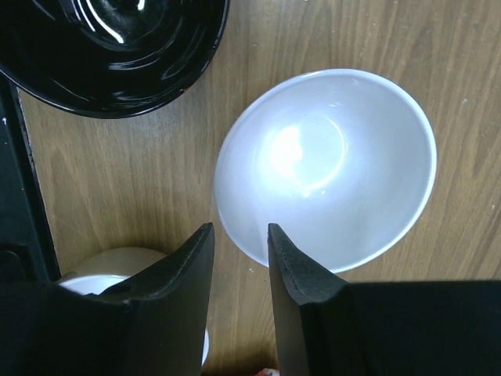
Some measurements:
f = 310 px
the black bowl at (117, 47) lateral offset from jaws = 6.8 cm left
forward gripper travel left to the black bowl at (117, 47) = 8.8 cm
